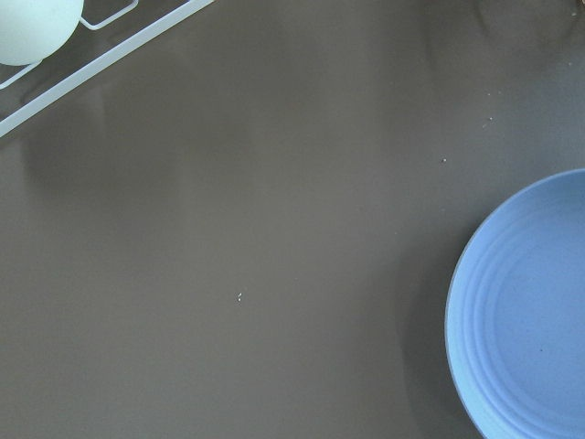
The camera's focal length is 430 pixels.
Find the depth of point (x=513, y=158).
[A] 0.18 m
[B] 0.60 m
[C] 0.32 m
C
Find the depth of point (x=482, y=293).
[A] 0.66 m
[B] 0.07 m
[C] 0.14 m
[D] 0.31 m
D
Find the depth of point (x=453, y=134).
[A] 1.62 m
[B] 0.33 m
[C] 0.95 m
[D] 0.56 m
B
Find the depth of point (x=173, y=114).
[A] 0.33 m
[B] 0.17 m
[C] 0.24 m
A
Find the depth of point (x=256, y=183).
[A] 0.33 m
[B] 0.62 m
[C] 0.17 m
A
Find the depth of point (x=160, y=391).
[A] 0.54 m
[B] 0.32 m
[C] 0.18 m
B
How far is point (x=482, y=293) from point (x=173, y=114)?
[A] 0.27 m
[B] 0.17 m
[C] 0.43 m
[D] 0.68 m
A
